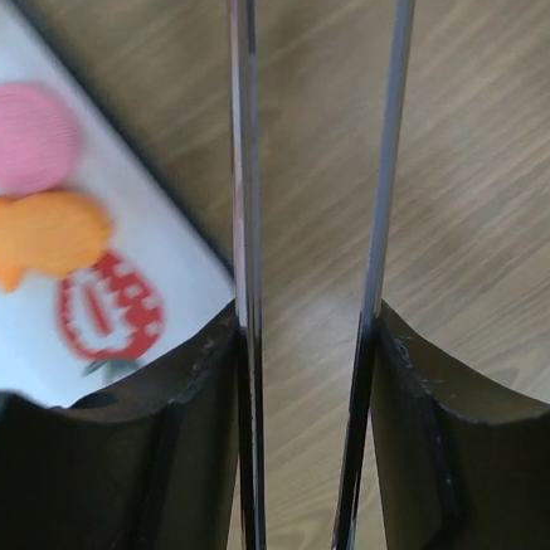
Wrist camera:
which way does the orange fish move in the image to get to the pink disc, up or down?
Up.
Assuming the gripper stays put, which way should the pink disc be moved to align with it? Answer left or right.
Right.
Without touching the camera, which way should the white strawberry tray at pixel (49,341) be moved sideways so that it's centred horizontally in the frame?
Right.
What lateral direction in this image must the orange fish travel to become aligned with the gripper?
Right.
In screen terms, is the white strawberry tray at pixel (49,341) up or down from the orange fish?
Down.
